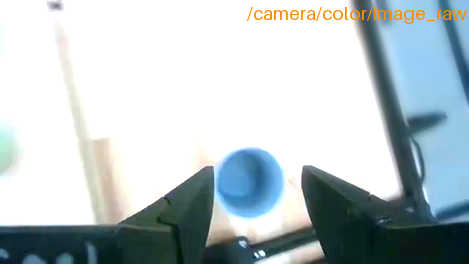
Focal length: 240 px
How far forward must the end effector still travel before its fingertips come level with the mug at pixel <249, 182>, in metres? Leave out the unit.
0.231
